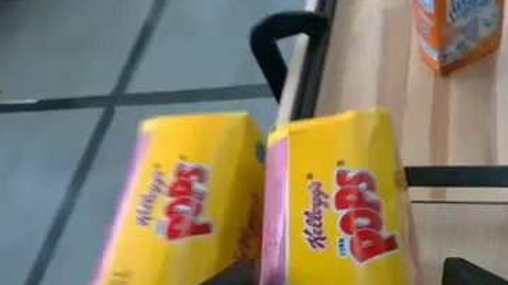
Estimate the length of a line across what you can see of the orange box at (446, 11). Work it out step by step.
Physical size ≈ 8.7 cm
Edge pixels: (414, 11), (503, 11)
Size in pixels = 503 - 414 = 89 px
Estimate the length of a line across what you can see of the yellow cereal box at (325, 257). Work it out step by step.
Physical size ≈ 4.0 cm
Edge pixels: (262, 257), (415, 257)
Size in pixels = 415 - 262 = 153 px
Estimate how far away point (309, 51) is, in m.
0.526
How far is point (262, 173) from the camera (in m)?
0.152
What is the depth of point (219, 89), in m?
1.891
